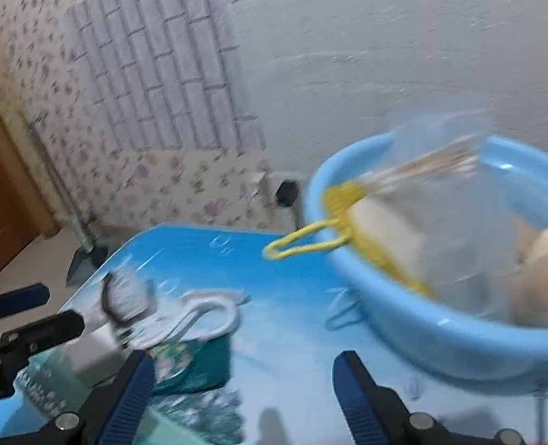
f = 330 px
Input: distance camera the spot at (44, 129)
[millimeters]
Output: 1291
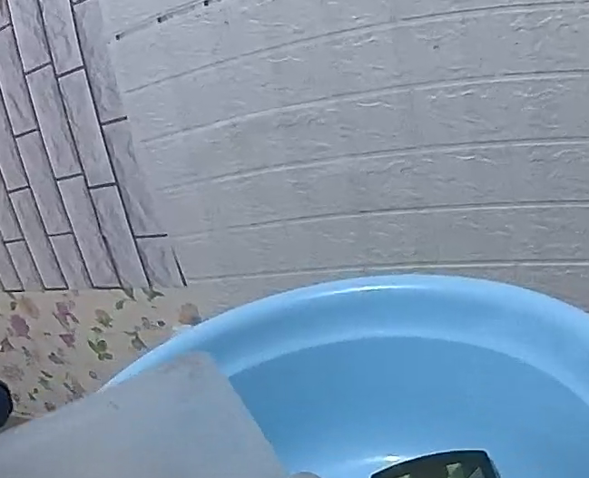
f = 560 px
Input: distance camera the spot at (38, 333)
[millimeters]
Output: 1130
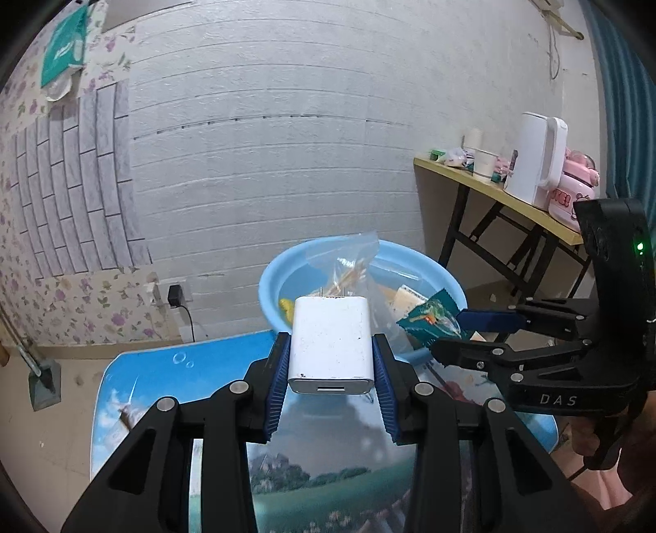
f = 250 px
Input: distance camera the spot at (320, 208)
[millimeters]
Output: 751
